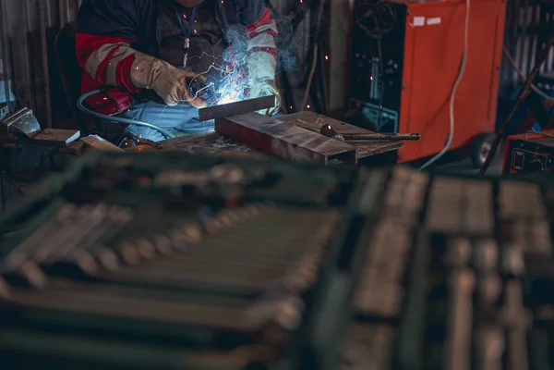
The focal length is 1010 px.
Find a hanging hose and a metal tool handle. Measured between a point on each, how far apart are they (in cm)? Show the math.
Hanging hose: pixel (116, 117), depth ≈ 326.6 cm
Metal tool handle: pixel (380, 136), depth ≈ 291.3 cm
Gap across the image ≈ 82.3 cm
Depth gap = 326.6 - 291.3 = 35.3 cm
Straight-line distance = √(gap across the image² + depth gap²) = √(82.3² + 35.3²) = 89.6 cm
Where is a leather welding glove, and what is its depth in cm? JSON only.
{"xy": [164, 80], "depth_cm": 330.9}
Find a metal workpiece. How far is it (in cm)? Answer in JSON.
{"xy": [283, 139], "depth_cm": 275.0}
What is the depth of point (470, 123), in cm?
411.5
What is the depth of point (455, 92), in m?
4.012
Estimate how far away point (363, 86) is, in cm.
405.6
